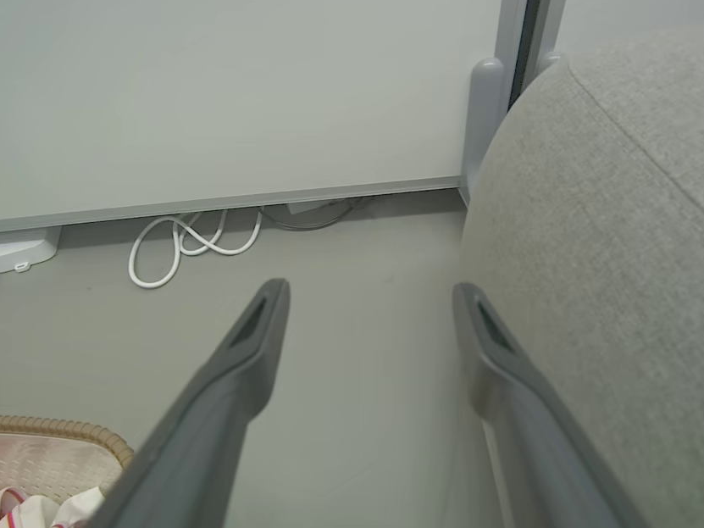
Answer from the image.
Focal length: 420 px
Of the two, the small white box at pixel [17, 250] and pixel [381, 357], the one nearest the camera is pixel [381, 357].
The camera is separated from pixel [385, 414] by 43.8 cm.
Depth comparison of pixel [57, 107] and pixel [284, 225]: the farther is pixel [284, 225].
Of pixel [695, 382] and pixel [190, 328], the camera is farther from pixel [190, 328].
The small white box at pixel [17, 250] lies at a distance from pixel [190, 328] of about 33.4 cm.
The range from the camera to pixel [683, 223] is 13.3 cm.
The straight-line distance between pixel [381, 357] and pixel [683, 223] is 38.6 cm.
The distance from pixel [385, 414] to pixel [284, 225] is 35.5 cm.
